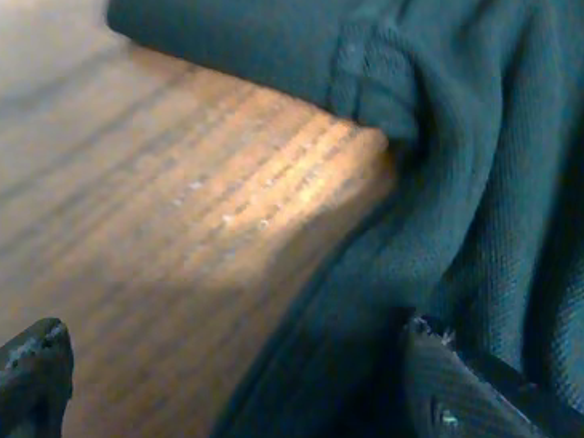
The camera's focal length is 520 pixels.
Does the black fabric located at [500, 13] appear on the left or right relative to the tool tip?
right
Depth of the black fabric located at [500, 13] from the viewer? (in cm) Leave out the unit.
12.4
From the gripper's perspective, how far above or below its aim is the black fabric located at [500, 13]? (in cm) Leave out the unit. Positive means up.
+4.9
